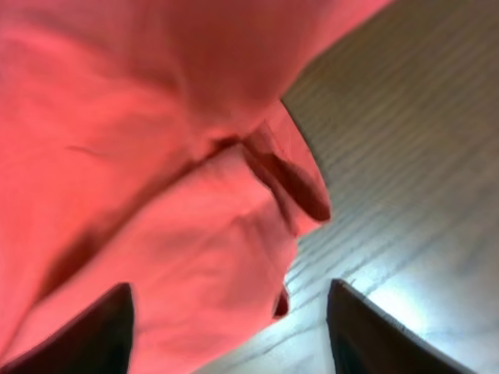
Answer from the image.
**What's the forward offset of the red cloth @ <107, 166> from the fingertips along the tool axis?**
10.9 cm.

**Can you see if the red cloth @ <107, 166> is left of the fingertips? (Y/N)**
Y.

